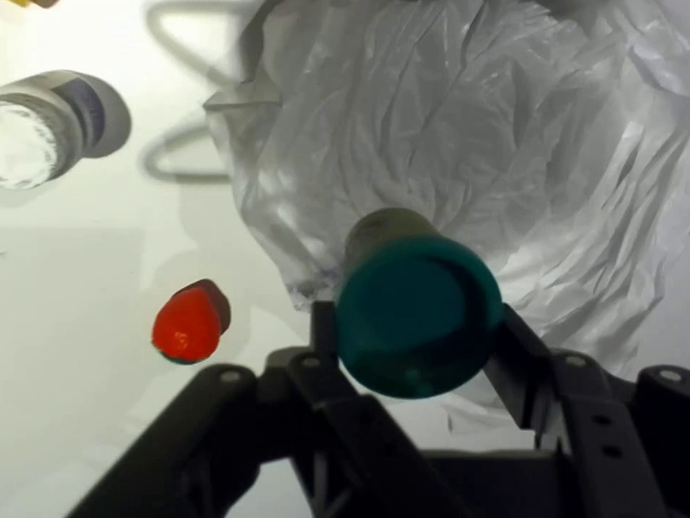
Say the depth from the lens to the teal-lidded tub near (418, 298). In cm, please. 15.9 cm
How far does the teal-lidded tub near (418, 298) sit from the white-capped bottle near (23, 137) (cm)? 18.2 cm
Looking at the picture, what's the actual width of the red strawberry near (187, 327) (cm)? 5.8 cm
